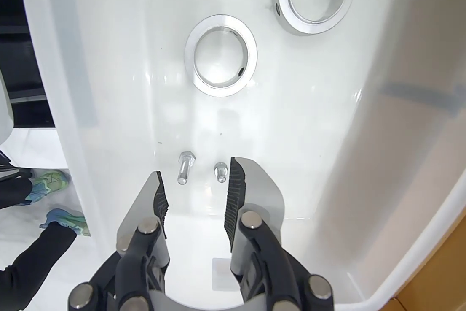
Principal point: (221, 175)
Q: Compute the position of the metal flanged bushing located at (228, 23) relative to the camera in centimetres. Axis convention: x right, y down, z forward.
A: 0.9, -9.8, 12.6
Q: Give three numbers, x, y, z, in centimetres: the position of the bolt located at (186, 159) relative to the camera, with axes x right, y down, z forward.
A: -2.5, -1.4, 18.2
